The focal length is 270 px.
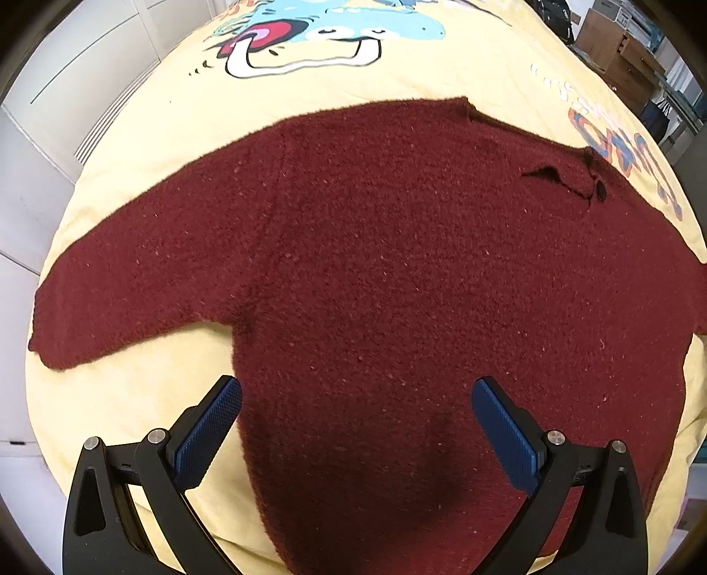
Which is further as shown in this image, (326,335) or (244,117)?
(244,117)

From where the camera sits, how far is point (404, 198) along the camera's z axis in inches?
8.21

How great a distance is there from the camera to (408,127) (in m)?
0.222

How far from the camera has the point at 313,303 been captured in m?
0.189

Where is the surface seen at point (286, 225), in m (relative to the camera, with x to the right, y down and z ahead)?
(-0.053, -0.056, 0.199)

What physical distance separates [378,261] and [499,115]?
29.0 centimetres

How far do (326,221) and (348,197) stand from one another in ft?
0.089

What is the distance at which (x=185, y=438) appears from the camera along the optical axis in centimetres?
6.5

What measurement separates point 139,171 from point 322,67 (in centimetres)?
30.9

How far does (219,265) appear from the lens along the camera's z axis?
19.1cm

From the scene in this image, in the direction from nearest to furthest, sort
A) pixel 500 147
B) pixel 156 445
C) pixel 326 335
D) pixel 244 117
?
pixel 156 445 < pixel 326 335 < pixel 500 147 < pixel 244 117

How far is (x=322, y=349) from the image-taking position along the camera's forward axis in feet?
0.603

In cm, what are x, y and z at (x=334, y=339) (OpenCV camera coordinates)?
(-1.4, 2.8, 18.5)

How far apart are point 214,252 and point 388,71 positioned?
344 millimetres

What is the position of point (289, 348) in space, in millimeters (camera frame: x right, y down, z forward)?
(-45, 35, 184)

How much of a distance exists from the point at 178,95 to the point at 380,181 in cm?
44.3

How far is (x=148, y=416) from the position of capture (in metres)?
0.176

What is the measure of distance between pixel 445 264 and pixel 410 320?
0.051 meters

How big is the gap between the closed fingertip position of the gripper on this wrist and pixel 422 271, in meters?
0.099

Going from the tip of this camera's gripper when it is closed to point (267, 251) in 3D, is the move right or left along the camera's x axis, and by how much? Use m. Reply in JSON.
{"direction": "left", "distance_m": 0.065}

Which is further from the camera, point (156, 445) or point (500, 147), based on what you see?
point (500, 147)

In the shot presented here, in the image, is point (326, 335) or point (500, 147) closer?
point (326, 335)

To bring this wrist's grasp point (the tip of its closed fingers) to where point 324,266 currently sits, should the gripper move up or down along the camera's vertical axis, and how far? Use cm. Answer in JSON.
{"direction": "up", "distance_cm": 5.8}

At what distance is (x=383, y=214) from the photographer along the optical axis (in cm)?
20.5

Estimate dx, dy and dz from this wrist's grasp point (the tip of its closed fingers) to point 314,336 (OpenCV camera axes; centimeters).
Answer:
(-2.7, -0.9, 5.5)

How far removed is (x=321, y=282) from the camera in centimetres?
19.2

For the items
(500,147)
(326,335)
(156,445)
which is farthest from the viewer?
(500,147)
